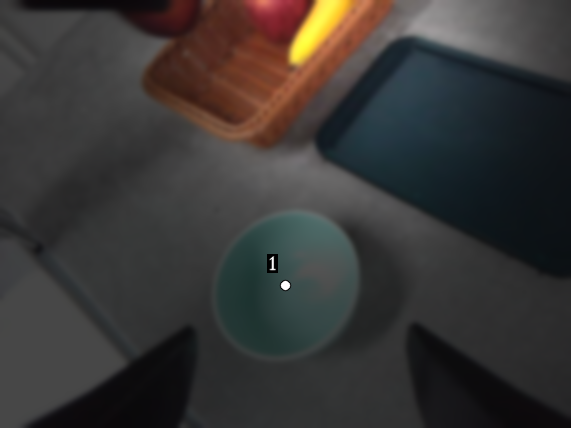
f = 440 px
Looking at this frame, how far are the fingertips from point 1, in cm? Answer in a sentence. The separation between the fingertips and point 1 measures 26.6 centimeters.
